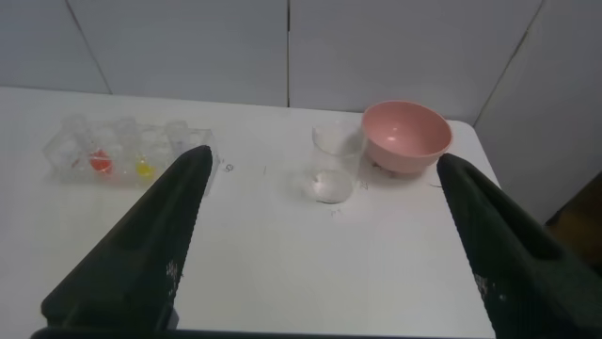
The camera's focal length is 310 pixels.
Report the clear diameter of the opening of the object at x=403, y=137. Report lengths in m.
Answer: 0.141
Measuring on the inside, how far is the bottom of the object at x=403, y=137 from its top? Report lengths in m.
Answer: 0.062
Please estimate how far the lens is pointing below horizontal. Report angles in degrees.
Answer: 47
